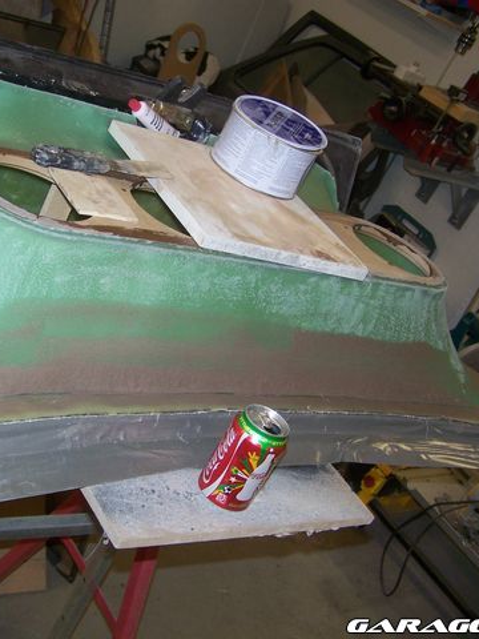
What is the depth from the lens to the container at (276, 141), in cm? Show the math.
Opposite edges: (224, 125), (310, 168)
True size parallel to the image plane ≈ 13.8 cm
Size in the image = √((310 - 224)² + (168 - 125)²) = 96 px
Focal length ≈ 930 px
Depth = focal length · true size / size in the image = 930 · 13.8 / 96 = 133.7 cm
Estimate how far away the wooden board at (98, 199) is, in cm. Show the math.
Opposite edges: (48, 170), (137, 221)
True size parallel to the image plane ≈ 12.0 cm
Size in the image = √((137 - 48)² + (221 - 170)²) = 103 px
Depth = focal length · true size / size in the image = 930 · 12.0 / 103 = 108.3 cm
